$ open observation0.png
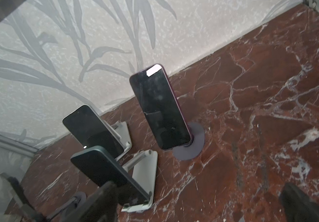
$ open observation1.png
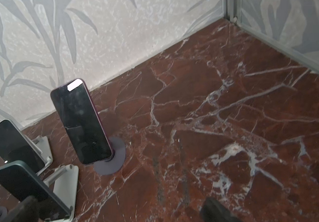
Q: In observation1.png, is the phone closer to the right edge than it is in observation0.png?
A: no
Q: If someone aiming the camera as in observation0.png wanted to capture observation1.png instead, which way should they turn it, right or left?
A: right
